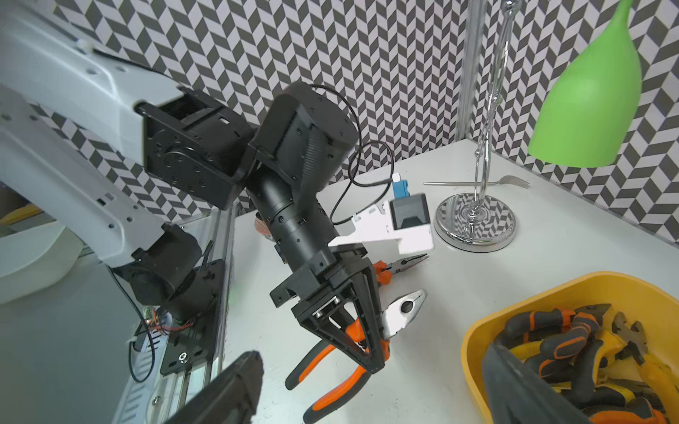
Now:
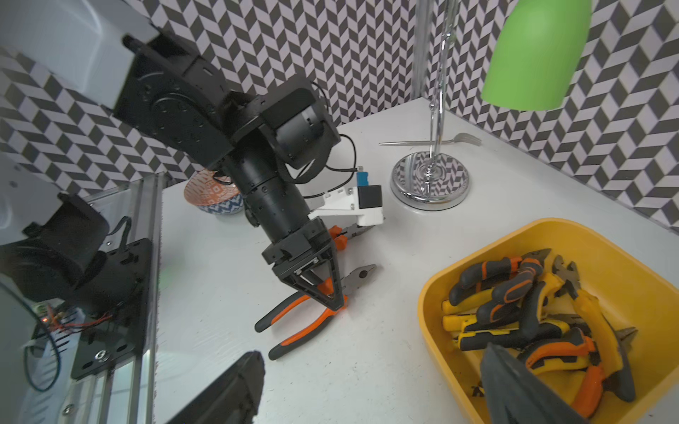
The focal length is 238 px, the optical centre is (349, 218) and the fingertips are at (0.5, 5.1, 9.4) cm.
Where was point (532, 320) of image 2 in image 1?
[586, 381]
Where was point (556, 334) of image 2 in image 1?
[618, 401]
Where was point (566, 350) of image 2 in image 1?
[629, 421]
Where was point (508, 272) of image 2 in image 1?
[560, 326]
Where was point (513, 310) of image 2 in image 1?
[565, 368]
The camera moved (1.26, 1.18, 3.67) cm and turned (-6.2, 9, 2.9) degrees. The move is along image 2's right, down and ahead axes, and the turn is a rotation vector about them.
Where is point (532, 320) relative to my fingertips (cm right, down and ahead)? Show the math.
Match in image 1: (586, 381)
Lens distortion: small, but non-square pixels can throw off triangulation
Estimated depth ≈ 23.1 cm
Right of the camera ≈ 17.7 cm
Down from the camera ≈ 9.3 cm
From the fingertips = (right, down, depth) - fingertips = (17.7, 9.3, 23.1) - (0.5, 5.1, 9.4) = (17.2, 4.2, 13.7) cm
Between the fingers? no
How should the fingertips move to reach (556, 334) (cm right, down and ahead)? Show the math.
Match in image 1: (618, 401)
Lens distortion: small
Corrected for the turn = (618, 401) rotated by (6.2, -9, -2.9) degrees = (539, 332)
Shift in x = 539 - 556 = -17 px
Pixels from centre = 539 - 349 = 190 px
Depth = (focal length * move right - pixels from centre * move ahead) / shift = (238 * 1.26 - 190 * 3.67) / (-17) = (299.88 - 697.3) / (-17) = -397.42 / (-17) = 23.4 cm
Right of the camera ≈ 20.3 cm
Down from the camera ≈ 10.6 cm
From the fingertips = (right, down, depth) - fingertips = (20.3, 10.6, 23.4) - (0.5, 5.1, 9.4) = (19.8, 5.5, 14.0) cm
Between the fingers? no
